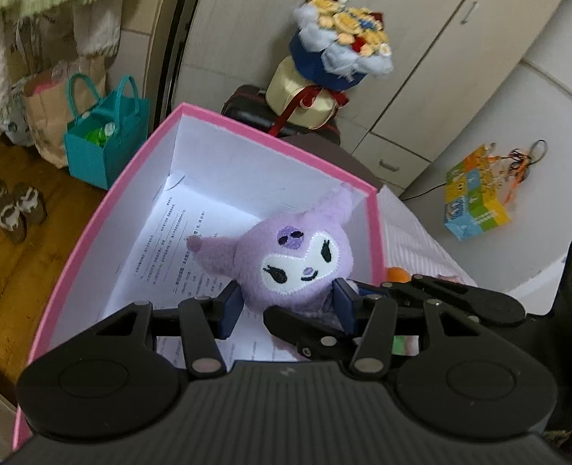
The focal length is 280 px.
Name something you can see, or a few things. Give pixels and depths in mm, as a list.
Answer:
- purple plush toy (301,266): 144 mm
- pink box (97,229): 138 mm

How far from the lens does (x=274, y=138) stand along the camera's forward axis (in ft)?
0.777

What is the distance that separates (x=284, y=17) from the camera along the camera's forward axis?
615 mm

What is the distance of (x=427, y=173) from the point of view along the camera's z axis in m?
1.108

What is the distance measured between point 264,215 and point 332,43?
0.407 m

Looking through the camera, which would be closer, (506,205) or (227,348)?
(227,348)

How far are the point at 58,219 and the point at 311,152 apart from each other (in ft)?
3.240

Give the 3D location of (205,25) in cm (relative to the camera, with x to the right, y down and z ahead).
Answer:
(-24.0, -61.1, 62.4)

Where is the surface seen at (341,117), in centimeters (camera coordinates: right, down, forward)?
(19.8, -40.4, 90.6)

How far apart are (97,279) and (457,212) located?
0.866 meters

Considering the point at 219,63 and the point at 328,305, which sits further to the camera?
the point at 219,63

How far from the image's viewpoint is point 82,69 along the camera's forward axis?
1.951ft

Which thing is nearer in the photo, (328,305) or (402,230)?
(328,305)

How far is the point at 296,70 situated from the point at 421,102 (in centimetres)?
51.0

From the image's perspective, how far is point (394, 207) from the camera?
48.5 cm

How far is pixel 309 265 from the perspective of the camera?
5.72 inches

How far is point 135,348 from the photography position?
0.210ft

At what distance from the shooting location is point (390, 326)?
8.0cm
